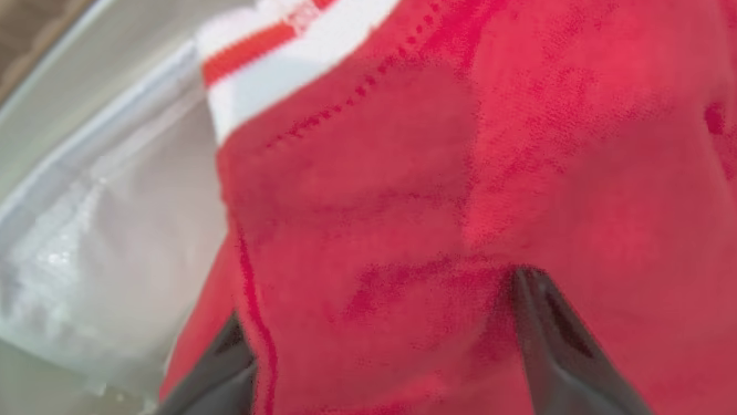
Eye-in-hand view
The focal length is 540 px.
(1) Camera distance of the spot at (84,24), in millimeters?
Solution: Looks like 81mm.
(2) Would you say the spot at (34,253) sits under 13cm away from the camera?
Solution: yes
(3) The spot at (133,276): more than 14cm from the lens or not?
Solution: no
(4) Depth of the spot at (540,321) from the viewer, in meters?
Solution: About 0.086m from the camera.
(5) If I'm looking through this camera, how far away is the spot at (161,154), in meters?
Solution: The spot at (161,154) sits about 0.098m away.
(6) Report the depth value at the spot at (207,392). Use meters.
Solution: The spot at (207,392) sits about 0.072m away.
